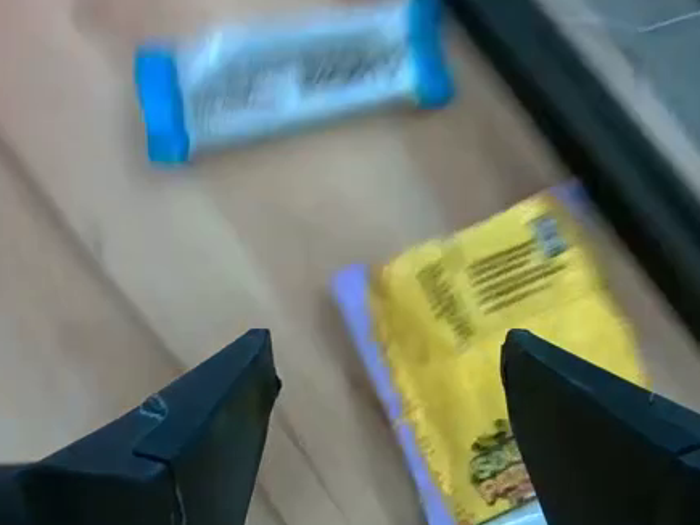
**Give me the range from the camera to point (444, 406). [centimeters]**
14 cm.

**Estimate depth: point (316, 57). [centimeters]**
15 cm.

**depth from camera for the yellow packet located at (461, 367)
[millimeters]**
143 mm.

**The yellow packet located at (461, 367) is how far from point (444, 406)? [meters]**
0.01 m.

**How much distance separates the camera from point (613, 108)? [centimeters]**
15 cm.

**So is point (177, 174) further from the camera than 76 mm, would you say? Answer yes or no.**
Yes.

